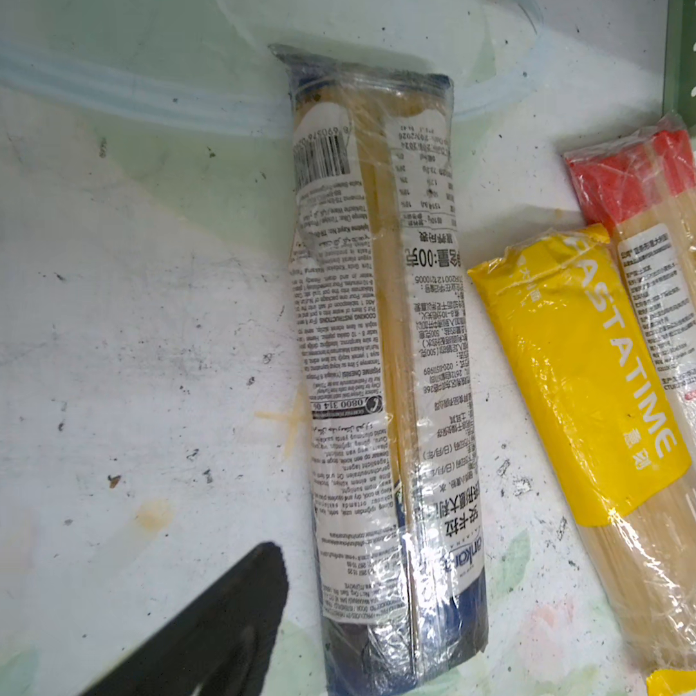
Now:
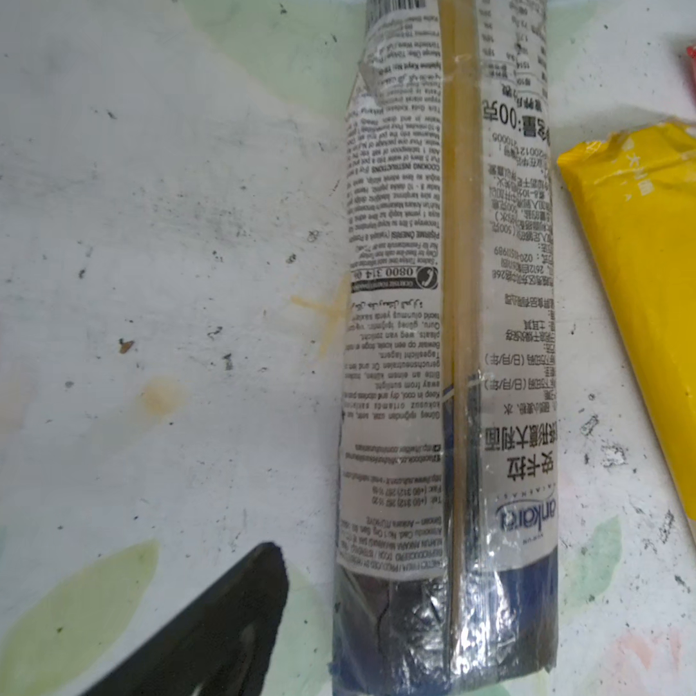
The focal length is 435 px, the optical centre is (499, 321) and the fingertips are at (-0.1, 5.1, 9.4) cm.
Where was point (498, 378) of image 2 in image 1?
[434, 467]
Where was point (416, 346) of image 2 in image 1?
[371, 457]
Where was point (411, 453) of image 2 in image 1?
[374, 536]
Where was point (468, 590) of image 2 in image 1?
[423, 617]
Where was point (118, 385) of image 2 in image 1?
[114, 514]
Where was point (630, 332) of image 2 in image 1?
[530, 401]
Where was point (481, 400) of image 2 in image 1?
[422, 486]
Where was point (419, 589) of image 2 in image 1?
[389, 625]
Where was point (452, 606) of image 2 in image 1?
[413, 630]
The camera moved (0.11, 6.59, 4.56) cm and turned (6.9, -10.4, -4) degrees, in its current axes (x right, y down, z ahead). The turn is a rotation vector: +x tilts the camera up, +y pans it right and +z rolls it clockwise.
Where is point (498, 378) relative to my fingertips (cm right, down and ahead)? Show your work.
In image 1: (434, 467)
Lens distortion: small
With the camera's turn undone = (434, 467) rotated by (-6.9, 10.4, 4) degrees = (500, 523)
Shift in y = 523 − 378 = 145 px
Pixels from centre = 523 − 321 = 202 px
Depth = (focal length × move down − pixels from centre × move ahead) / shift = (435 × 6.59 − 202 × 4.56) / 145 = (2866.65 − 921.12) / 145 = 1945.53 / 145 = 13.4 cm
Right of the camera ≈ 0.0 cm
Down from the camera ≈ 1.6 cm
From the fingertips = (right, down, depth) − fingertips = (0.0, 1.6, 13.4) − (-0.1, 5.1, 9.4) = (0.1, -3.5, 4.0) cm
Between the fingers? no
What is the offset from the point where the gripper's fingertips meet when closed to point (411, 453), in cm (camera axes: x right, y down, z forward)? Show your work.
In image 1: (374, 536)
Lens distortion: small, but non-square pixels can throw off triangulation
Estimated depth ≈ 13.5 cm
Right of the camera ≈ -2.7 cm
Down from the camera ≈ 3.8 cm
From the fingertips = (right, down, depth) − fingertips = (-2.7, 3.8, 13.5) − (-0.1, 5.1, 9.4) = (-2.6, -1.3, 4.1) cm
Between the fingers? no
